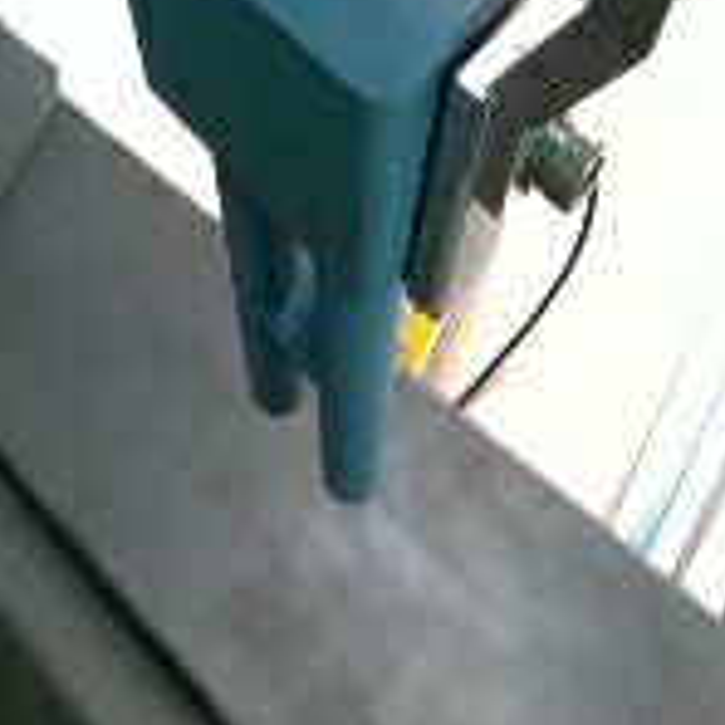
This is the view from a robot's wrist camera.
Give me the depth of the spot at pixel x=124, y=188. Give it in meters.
0.522 m
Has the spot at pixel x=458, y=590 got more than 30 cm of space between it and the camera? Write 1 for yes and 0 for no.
1
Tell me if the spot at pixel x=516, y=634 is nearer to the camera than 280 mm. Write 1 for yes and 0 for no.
0
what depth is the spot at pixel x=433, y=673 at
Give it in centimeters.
37.5 cm
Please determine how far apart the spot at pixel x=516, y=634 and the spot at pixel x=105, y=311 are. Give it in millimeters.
270 mm
